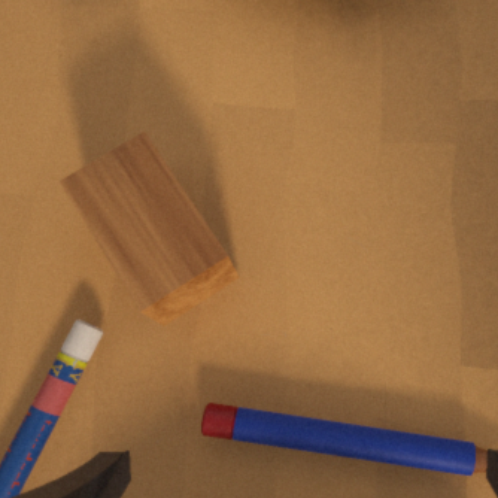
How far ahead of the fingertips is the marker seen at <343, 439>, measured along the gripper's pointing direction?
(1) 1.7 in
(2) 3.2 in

2

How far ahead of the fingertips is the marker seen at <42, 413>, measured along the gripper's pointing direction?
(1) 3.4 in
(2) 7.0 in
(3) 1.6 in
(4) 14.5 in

1

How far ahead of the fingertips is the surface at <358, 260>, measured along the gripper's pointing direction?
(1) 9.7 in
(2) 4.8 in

2

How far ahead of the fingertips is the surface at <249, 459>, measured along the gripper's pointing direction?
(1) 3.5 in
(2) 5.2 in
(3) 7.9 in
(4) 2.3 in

1

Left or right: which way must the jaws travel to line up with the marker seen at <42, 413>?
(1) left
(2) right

1

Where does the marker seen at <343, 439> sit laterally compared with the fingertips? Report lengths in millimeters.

Right by 13 mm.

